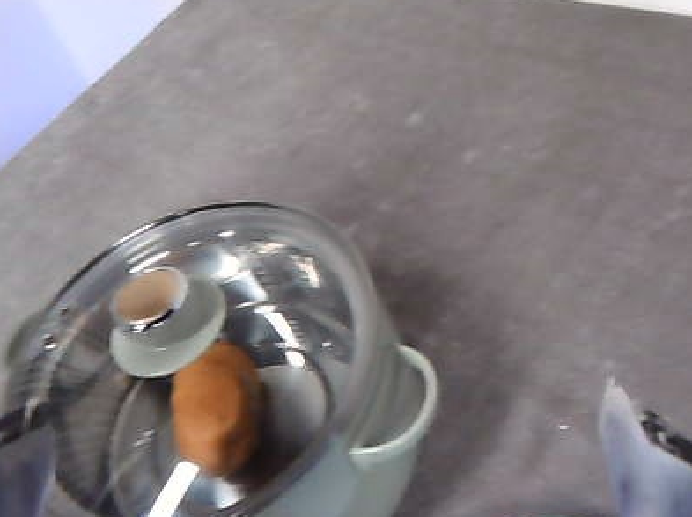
Measured against the claw, the potato seen at (219, 407) lies left.
Along the tool axis, the potato seen at (219, 407) sits beyond the tool tip by 304 millimetres.
